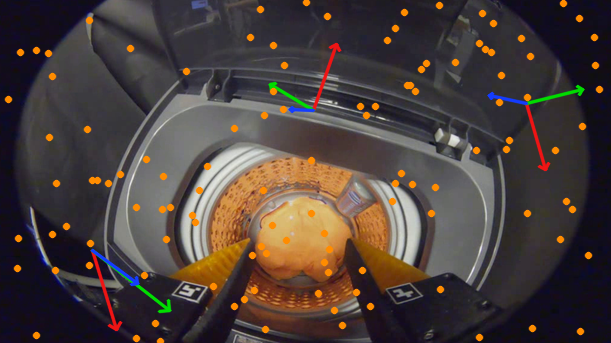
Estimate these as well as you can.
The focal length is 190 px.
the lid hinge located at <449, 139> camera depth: 13.8 cm
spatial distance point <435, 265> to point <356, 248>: 10.6 cm
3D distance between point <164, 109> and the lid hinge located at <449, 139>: 29.6 cm
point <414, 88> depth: 13.1 cm
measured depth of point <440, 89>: 11.9 cm
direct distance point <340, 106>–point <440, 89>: 9.6 cm
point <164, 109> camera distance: 16.4 cm
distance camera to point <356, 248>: 13.2 cm
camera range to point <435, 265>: 14.1 cm
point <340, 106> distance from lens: 16.6 cm
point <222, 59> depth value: 14.6 cm
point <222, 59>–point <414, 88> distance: 18.2 cm
